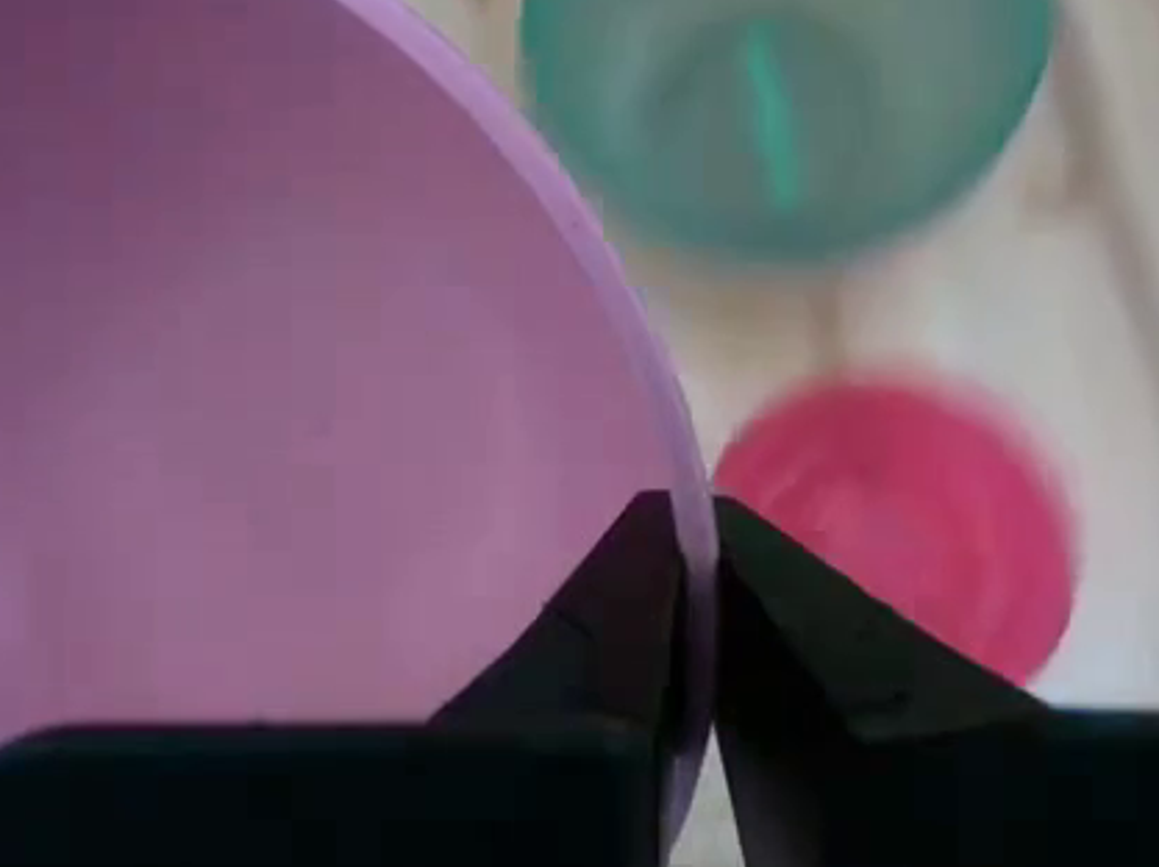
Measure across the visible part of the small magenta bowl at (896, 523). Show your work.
Physical size ≈ 11.8 cm
Edges: (782, 399), (1072, 600)
Size in the image = √((1072 - 782)² + (600 - 399)²) = 353 px
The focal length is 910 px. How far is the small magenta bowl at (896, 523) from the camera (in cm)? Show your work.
Depth = focal length · physical size / size in the image = 910 · 11.8 / 353 = 30.4 cm
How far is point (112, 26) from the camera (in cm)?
10.7
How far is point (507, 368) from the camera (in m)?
0.122
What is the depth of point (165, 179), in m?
0.121
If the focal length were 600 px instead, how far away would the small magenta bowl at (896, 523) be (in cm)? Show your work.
Depth = focal length · physical size / size in the image = 600 · 11.8 / 353 = 20.1 cm
